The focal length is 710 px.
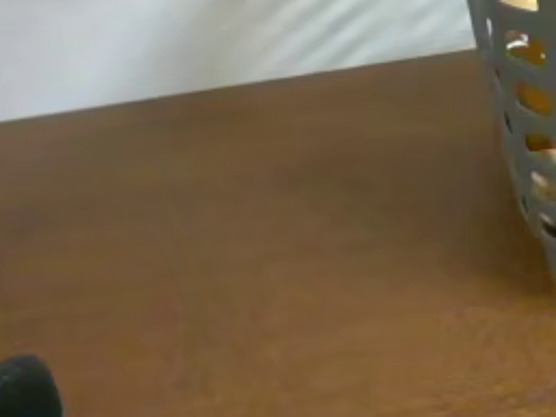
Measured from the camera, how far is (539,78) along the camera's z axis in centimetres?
23.9

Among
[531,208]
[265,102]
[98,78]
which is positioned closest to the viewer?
[531,208]

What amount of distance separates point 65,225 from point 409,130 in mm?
242

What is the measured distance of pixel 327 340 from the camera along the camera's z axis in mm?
354

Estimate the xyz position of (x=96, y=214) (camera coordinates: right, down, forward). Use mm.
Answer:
(-118, 3, 514)

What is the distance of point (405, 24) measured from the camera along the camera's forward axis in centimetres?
59.9

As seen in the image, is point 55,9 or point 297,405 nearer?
point 297,405

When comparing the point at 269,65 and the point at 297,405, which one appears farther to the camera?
the point at 269,65

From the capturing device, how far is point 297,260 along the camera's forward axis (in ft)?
1.356

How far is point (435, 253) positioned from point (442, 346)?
2.73 inches

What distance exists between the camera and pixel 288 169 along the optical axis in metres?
0.501

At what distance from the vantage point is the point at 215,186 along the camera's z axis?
505 millimetres

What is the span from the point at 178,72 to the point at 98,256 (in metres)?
0.235

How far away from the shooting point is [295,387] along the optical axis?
33.5 cm

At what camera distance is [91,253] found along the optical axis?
1.552 feet

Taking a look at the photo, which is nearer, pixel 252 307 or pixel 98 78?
pixel 252 307

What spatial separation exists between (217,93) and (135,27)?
8.8 centimetres

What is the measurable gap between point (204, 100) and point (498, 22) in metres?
0.422

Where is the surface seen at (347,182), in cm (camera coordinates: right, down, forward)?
(4.7, -1.7, 46.9)

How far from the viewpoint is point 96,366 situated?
385mm

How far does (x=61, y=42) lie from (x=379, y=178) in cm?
33.4

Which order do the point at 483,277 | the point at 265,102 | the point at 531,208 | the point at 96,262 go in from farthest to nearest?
the point at 265,102 > the point at 96,262 > the point at 483,277 > the point at 531,208

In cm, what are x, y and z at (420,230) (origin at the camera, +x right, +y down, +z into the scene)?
(8.3, 1.3, 40.5)
